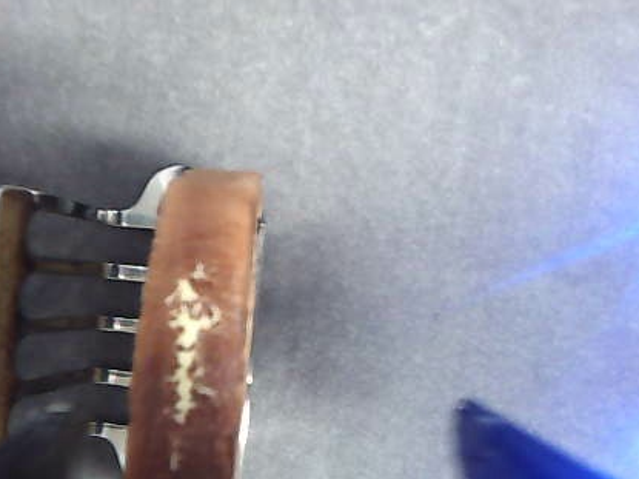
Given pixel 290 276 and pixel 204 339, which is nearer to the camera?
pixel 204 339

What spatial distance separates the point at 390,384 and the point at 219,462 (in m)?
0.147

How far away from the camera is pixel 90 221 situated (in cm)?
25.1

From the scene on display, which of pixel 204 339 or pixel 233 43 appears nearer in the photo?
pixel 204 339

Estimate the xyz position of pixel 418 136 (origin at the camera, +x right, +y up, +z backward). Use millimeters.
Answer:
(34, 36, -251)

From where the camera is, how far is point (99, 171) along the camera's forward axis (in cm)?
25.3

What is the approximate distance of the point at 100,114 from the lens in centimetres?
25.4

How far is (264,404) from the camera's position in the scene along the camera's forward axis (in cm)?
24.6

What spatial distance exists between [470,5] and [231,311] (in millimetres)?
181

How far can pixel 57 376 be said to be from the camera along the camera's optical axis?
0.812ft

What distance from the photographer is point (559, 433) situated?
0.798 ft

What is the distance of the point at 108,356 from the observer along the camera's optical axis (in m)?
0.247

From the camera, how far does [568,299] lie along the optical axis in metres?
0.246

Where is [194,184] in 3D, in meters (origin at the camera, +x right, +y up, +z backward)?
(-0.023, 0.010, -0.127)

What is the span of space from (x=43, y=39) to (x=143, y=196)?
6.9cm

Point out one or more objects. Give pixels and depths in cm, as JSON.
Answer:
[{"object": "brown crust", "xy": [187, 407], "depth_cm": 10.5}, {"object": "rack", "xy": [0, 308], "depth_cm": 22.2}]

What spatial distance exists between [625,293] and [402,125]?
0.095 meters
